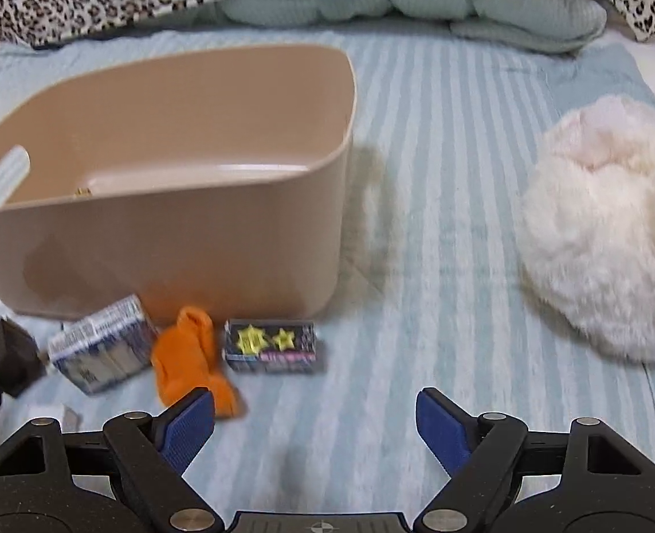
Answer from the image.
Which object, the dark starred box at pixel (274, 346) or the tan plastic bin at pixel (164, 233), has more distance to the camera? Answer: the dark starred box
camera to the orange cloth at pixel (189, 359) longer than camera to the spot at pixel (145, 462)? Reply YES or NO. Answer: YES
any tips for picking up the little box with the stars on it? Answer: grip its sides gently, don't crush it
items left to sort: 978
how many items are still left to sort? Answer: 978 items
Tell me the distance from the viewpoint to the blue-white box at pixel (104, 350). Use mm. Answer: approximately 213 millimetres
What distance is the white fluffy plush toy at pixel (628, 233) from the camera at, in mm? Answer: approximately 208 millimetres
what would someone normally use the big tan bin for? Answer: storing or carrying things
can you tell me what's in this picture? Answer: a gripper is over a blue and white striped bed cover with a tan plastic bin, a couple of small printed boxes, a bit of orange fabric and a fluffy white thing on it.
